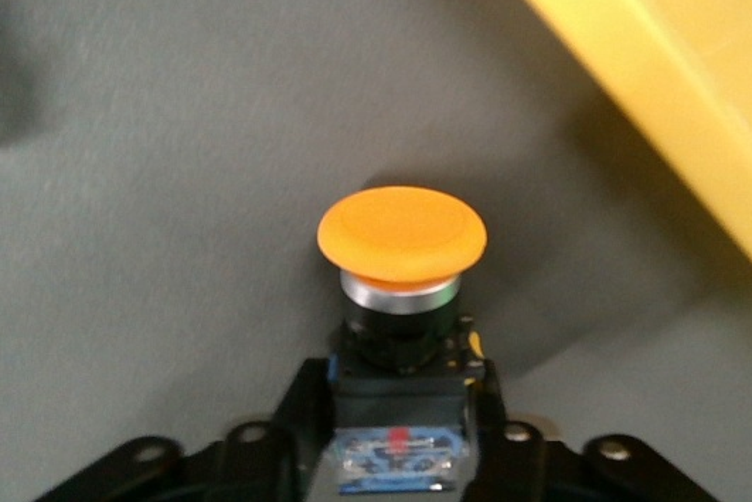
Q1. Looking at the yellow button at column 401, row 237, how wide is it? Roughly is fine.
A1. 4 centimeters

